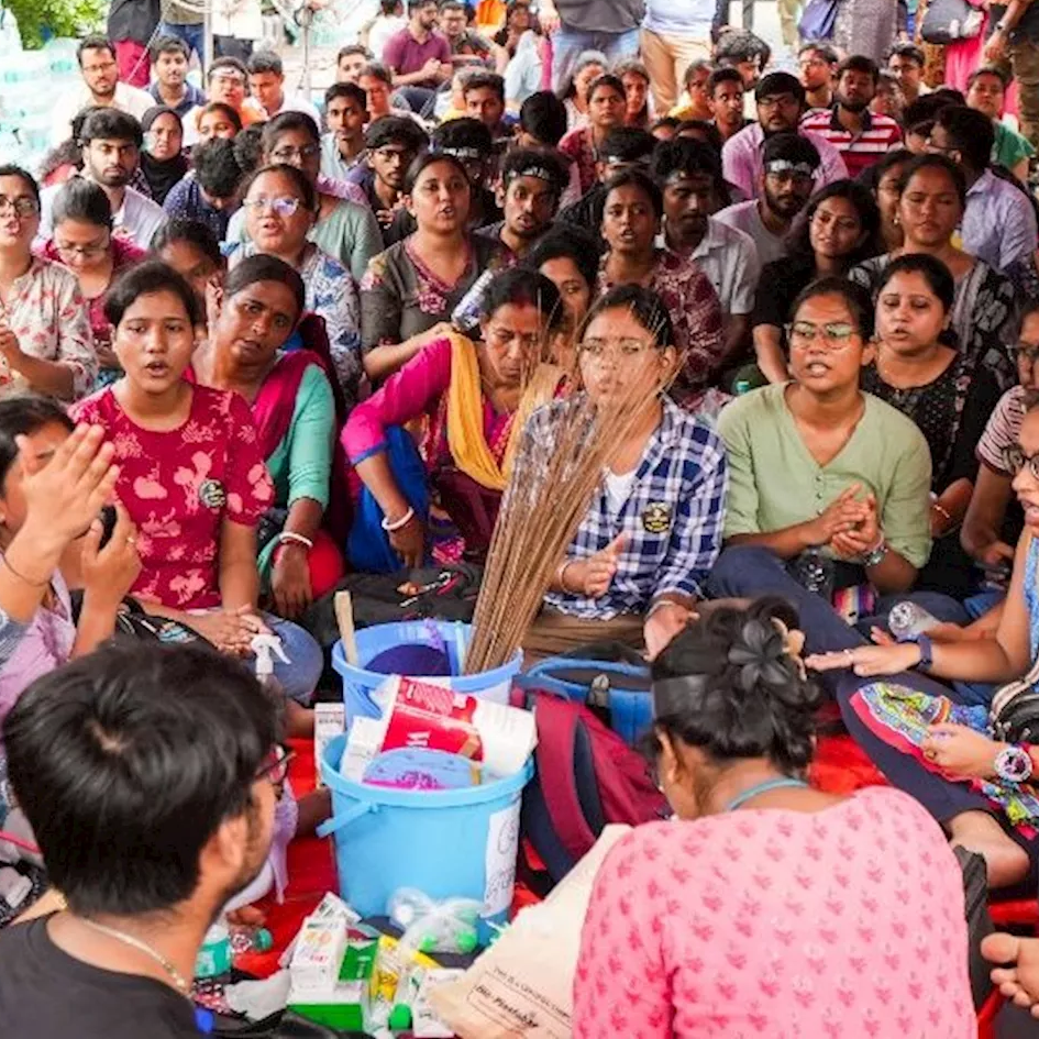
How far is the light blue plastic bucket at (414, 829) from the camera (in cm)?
244.7
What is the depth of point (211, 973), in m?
2.303
